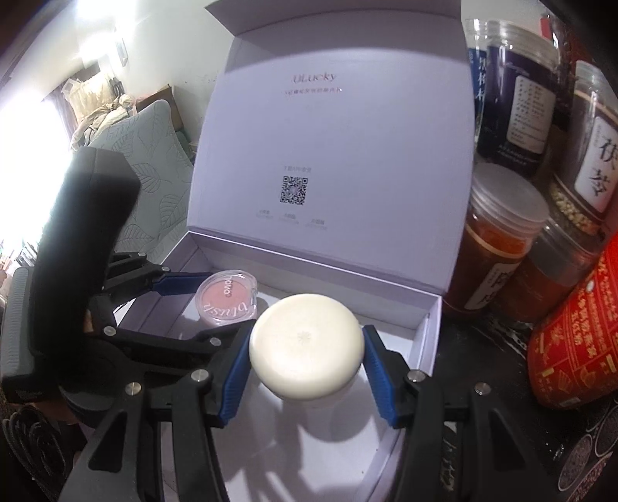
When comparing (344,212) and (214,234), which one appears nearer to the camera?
(344,212)

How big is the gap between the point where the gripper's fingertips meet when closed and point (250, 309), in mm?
62

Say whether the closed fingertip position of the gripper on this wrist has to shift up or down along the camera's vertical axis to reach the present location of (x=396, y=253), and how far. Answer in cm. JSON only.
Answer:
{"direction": "up", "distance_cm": 4.5}

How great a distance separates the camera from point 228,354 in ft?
0.301

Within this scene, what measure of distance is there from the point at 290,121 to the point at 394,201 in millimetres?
93

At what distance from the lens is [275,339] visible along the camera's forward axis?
0.333 ft

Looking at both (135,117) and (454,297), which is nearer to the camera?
(454,297)

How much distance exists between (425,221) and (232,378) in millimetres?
128

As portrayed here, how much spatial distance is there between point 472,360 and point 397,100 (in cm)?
20.2

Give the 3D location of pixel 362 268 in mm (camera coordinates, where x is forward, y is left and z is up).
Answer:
(148, -35, -1)

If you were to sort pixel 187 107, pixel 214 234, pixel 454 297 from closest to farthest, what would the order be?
pixel 454 297
pixel 214 234
pixel 187 107

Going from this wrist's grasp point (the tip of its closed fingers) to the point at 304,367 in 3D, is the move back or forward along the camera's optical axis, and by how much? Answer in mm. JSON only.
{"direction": "back", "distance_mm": 38}

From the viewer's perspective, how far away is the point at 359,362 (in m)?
0.096

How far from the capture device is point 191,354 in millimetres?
107

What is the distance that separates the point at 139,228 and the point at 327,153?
2.448ft

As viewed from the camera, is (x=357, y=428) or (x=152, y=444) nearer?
(x=152, y=444)

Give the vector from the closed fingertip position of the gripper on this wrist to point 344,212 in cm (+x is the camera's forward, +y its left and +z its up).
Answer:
(1.5, -2.2, 7.1)

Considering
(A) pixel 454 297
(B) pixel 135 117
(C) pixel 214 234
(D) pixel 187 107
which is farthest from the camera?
(D) pixel 187 107

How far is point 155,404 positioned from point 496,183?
0.651 ft

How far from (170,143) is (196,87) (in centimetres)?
21.9

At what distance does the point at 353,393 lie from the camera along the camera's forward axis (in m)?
0.153

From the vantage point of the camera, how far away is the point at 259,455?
131 millimetres

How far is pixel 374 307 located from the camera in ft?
0.558

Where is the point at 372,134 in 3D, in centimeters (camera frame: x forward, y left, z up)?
(12.7, -4.0, 8.2)

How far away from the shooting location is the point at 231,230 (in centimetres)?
18.4

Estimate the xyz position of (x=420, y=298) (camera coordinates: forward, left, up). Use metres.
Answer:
(0.139, -0.072, -0.020)

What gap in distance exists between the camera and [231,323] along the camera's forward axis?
165 mm
